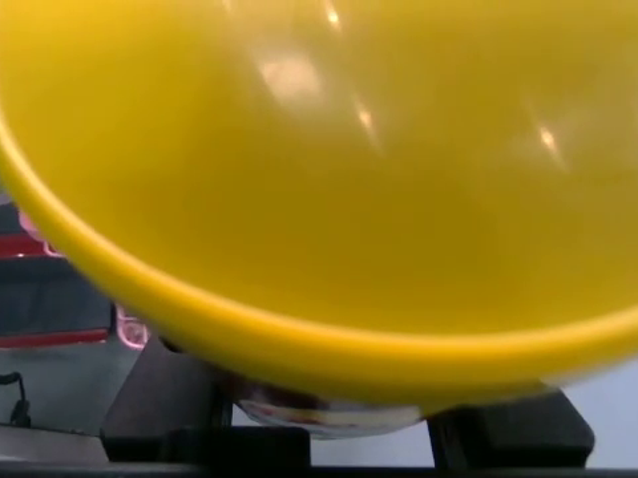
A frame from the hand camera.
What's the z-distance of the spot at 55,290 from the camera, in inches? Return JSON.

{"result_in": 38.7}

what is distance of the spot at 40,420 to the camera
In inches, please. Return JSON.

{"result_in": 39.8}

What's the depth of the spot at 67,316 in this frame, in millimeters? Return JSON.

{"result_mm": 971}

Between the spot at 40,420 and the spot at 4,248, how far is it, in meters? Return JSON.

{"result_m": 0.594}

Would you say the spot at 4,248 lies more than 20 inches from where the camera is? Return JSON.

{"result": true}

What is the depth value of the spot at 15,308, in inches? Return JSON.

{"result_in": 37.4}

